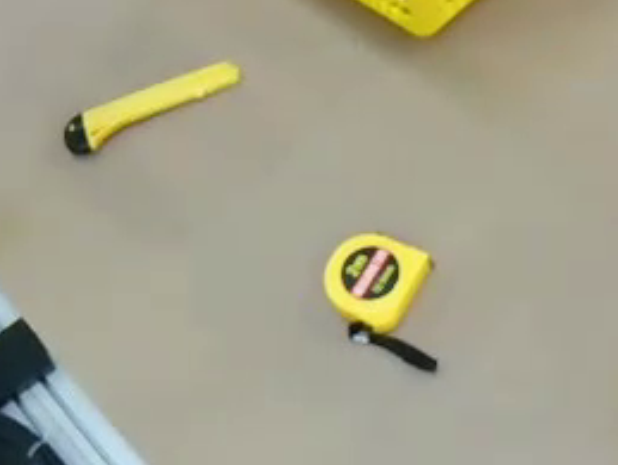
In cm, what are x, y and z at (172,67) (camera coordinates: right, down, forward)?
(-11.0, -13.5, 69.3)

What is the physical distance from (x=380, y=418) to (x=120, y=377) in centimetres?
18.0

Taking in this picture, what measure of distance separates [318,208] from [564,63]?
21.8 cm

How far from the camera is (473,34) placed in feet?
2.15

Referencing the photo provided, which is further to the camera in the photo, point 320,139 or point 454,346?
point 320,139

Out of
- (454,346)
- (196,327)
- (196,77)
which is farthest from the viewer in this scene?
(196,77)

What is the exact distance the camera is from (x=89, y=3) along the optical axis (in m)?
0.75

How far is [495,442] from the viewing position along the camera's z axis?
51.2cm

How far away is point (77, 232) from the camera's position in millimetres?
637

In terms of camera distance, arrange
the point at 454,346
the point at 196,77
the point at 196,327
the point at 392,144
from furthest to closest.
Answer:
the point at 196,77
the point at 392,144
the point at 196,327
the point at 454,346

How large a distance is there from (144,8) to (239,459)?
40.6 centimetres

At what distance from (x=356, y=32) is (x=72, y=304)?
11.85 inches

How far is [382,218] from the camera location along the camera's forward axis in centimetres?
59.5

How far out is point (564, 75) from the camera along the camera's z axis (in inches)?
24.60

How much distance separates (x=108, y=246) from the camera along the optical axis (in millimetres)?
626

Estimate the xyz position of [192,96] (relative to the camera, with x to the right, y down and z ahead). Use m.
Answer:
(-0.091, -0.107, 0.667)

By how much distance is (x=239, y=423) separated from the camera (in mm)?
546

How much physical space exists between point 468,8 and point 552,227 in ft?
0.67

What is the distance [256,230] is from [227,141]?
81 millimetres

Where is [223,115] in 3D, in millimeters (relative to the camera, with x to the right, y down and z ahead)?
(-66, -90, 662)

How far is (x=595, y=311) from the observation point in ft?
1.77

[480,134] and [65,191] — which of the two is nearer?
[480,134]
